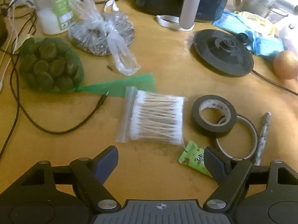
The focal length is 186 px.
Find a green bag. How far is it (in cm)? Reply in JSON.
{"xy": [50, 64], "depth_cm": 25.5}
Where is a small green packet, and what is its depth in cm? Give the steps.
Pixel: (195, 158)
Opposite edges: (194, 169), (204, 148)
Span in pixels = sqrt((204 - 194)^2 + (169 - 148)^2) = 23 px
Real span ≈ 3.3 cm
Depth = focal length * real span / span in pixels = 186 * 3.3 / 23 = 26.7 cm
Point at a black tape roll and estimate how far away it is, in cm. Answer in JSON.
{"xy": [214, 115], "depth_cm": 30.2}
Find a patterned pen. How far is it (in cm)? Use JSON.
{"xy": [263, 135], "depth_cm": 28.5}
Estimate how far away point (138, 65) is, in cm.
31.7
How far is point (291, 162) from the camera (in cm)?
28.4
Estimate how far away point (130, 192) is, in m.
0.222
